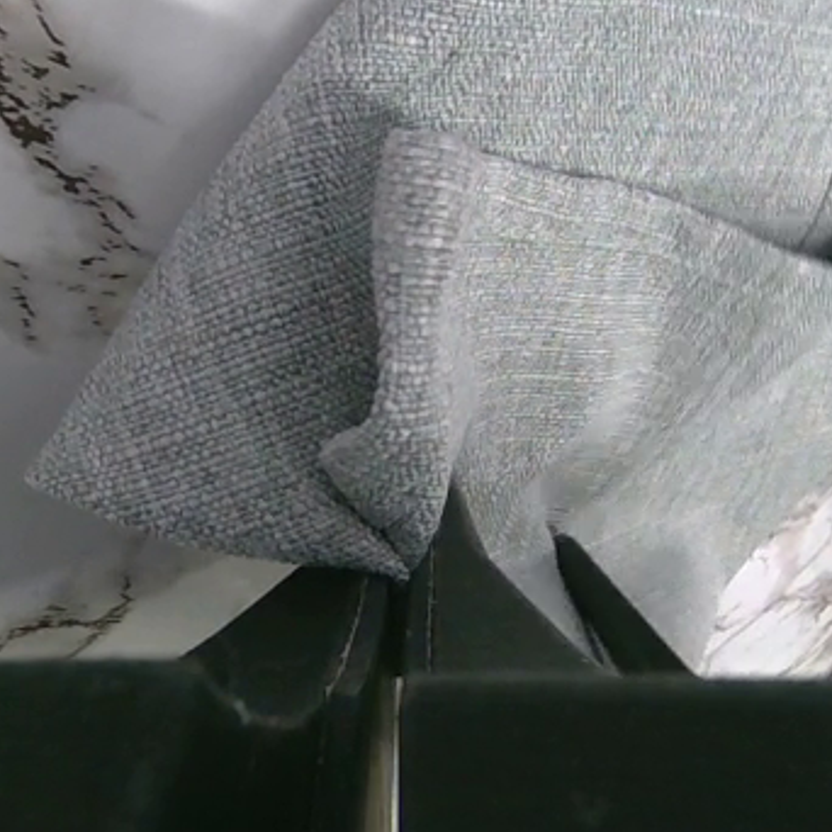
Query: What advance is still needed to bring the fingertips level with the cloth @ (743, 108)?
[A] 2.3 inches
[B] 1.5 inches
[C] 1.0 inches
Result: [A]
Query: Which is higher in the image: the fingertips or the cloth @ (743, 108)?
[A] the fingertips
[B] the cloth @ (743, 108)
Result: [B]
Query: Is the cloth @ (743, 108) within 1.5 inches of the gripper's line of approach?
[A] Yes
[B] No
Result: [B]
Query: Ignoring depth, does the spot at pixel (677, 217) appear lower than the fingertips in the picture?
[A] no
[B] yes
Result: [A]
